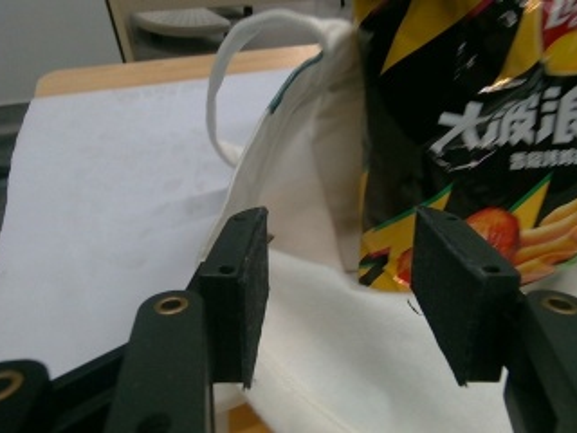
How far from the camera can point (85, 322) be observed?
0.705 ft

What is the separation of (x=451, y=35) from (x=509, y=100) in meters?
0.03

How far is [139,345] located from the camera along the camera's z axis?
5.9 cm

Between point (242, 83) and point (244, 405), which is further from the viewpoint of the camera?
point (242, 83)

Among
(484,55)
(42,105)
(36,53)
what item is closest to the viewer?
(484,55)

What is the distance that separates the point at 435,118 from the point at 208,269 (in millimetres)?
121

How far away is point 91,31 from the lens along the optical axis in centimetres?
124.3

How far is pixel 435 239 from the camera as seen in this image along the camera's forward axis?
0.09 meters

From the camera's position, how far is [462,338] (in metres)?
0.08

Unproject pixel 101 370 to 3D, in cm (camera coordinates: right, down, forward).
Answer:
(-3.1, 2.5, 6.5)

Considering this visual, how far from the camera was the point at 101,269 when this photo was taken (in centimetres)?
23.9

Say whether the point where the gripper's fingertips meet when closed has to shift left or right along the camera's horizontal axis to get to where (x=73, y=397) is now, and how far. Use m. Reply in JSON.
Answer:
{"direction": "left", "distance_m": 0.047}

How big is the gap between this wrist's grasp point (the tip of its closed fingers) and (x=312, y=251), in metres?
0.12

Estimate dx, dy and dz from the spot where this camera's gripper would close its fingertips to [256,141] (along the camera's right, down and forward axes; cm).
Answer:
(-2.8, -4.1, 6.3)

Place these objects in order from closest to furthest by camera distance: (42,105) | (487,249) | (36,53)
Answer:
(487,249), (42,105), (36,53)

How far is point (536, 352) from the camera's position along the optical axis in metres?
0.06

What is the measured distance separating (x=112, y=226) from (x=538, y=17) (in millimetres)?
253

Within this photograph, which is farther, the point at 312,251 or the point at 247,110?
the point at 247,110

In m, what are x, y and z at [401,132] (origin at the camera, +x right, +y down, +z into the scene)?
(0.048, -0.036, 0.166)

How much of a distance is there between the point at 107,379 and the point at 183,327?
0.053ft

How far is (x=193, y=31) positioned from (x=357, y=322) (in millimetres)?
1826

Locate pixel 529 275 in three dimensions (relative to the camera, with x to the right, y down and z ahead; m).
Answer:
(0.116, 0.028, 0.184)

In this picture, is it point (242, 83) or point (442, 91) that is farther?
point (242, 83)

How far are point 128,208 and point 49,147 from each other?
0.342 ft

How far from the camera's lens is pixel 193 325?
0.208ft

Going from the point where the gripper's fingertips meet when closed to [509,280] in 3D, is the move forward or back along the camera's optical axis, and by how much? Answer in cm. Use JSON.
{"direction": "back", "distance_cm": 4.4}

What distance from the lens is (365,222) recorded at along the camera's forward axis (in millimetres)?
200
